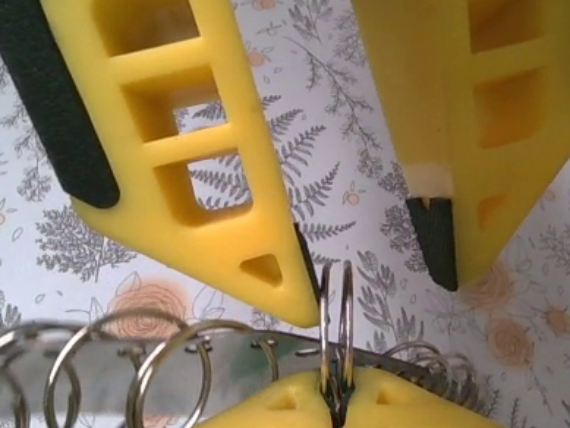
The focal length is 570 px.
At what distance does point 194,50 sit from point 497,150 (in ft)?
0.143

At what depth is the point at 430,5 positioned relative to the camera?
7.3 centimetres

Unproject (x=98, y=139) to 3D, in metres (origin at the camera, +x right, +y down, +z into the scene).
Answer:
(-0.023, -0.009, 0.072)

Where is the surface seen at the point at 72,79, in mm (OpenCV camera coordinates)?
(-25, -16, 69)

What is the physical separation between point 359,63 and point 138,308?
9.12 inches

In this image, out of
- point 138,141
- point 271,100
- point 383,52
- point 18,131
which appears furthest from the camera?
point 271,100

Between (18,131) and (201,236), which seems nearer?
(201,236)

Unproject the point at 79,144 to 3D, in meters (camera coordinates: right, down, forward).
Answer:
(-0.025, -0.009, 0.072)

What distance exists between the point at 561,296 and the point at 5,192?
336 millimetres

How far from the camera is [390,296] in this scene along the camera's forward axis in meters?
0.333

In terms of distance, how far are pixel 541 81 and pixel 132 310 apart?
10.42 inches

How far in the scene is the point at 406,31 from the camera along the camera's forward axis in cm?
8.5

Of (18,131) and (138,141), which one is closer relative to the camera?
(138,141)

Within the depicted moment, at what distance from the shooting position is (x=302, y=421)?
0.075 metres

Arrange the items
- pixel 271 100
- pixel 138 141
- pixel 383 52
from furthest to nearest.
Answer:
pixel 271 100, pixel 383 52, pixel 138 141

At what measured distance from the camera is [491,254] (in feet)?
0.281

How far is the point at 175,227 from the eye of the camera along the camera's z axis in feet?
0.254

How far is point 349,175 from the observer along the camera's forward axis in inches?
14.47

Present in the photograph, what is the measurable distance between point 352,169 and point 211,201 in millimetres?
93

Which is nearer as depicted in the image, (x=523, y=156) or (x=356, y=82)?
(x=523, y=156)

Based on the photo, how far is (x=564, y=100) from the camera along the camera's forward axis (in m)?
0.077

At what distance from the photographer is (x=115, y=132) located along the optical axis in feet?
0.235

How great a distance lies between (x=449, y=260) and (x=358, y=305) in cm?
24.2
